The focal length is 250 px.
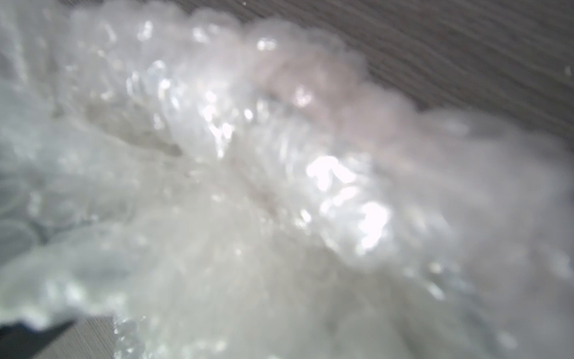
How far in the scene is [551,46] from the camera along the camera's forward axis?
87mm

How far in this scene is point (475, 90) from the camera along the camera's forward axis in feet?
0.312

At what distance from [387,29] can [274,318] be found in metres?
0.114

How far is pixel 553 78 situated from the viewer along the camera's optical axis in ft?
0.288

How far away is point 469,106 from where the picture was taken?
9.6cm

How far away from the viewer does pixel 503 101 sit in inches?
3.64

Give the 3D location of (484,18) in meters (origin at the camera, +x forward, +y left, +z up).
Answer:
(0.092, -0.070, 0.054)

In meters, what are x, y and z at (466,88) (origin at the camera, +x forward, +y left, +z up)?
(0.096, -0.065, 0.031)

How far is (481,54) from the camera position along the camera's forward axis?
9.4 cm

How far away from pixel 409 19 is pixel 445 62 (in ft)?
0.069

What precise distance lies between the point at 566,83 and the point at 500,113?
0.059 ft

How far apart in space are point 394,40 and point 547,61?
0.158ft

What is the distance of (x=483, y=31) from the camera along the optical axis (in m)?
0.093

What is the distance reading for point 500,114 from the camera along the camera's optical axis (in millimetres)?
94

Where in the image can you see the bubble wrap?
(271,178)
